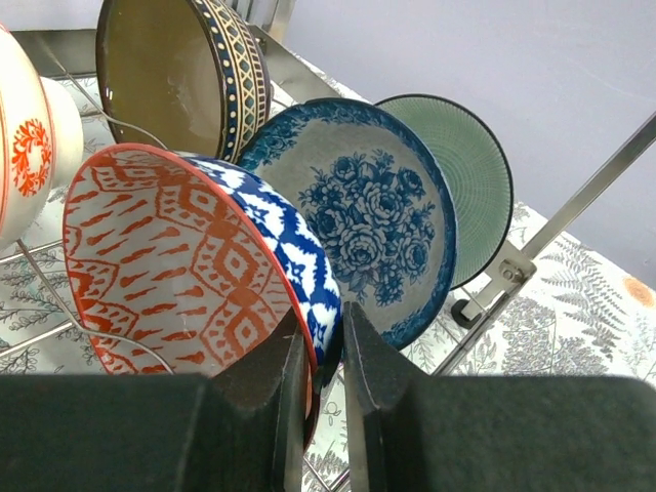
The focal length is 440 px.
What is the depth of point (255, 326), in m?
0.169
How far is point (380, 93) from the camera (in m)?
0.567
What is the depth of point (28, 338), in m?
0.211
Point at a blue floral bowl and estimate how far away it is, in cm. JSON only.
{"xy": [336, 154], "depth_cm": 22.2}
